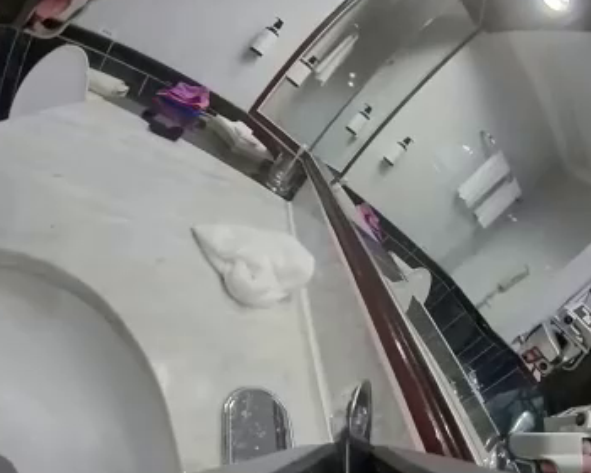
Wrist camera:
Operator: The spot at pixel 326,213 or the spot at pixel 282,468, which one's closer? Format: JSON
Robot: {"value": "spot at pixel 282,468"}
Operator: Given the spot at pixel 301,372 and the spot at pixel 426,132, return the one farther from the camera. Format: JSON
Robot: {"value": "spot at pixel 426,132"}
Operator: How far into the scene is the spot at pixel 195,436, counting from the camera in mm? No need to be exact. Format: JSON
Robot: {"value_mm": 156}
Operator: distance from camera to the spot at pixel 500,129 in mm? No need to be exact. Format: JSON
Robot: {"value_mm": 1185}
